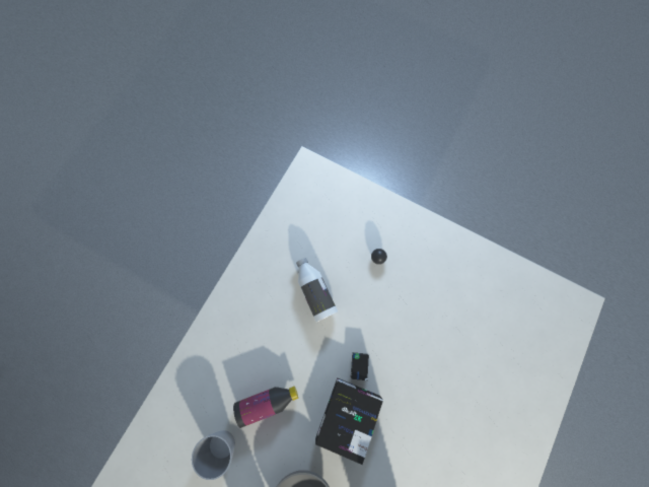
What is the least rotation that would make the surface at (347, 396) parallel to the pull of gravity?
90°.
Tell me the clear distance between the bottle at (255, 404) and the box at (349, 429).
72 millimetres.
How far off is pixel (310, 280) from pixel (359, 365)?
239 millimetres.
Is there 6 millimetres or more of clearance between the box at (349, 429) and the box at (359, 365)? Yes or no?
Yes.
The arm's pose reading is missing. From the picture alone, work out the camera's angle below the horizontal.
77°.
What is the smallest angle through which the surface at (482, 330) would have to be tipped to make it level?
0°.
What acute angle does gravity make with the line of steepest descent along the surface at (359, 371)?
90°.
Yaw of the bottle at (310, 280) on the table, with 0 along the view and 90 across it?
25°.
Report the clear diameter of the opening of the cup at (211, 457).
82 millimetres.
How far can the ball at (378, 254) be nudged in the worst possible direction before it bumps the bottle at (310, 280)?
140 millimetres.
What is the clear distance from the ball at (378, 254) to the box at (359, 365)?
230 millimetres.
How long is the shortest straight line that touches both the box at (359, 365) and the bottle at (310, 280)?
107 millimetres.
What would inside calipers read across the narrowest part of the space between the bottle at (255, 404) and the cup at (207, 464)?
30 millimetres.
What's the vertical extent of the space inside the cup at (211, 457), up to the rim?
76 millimetres.
